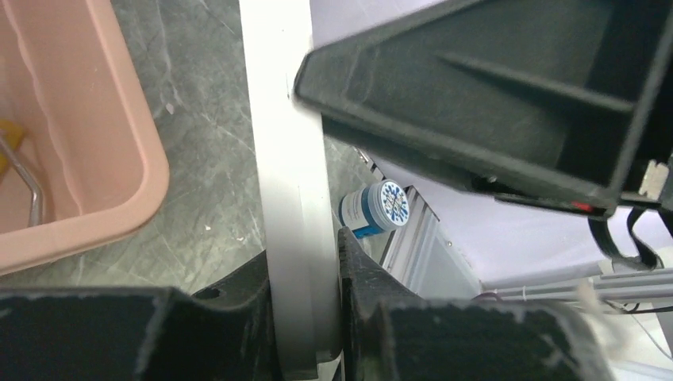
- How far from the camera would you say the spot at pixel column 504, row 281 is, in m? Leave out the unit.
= 0.667
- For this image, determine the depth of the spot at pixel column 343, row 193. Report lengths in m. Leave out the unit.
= 0.477
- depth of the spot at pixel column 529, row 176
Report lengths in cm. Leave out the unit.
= 8.2
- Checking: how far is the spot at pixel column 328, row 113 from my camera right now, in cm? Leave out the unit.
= 8.4
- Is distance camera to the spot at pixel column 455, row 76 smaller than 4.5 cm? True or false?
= False
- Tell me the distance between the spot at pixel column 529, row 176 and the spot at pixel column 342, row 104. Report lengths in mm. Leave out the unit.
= 48
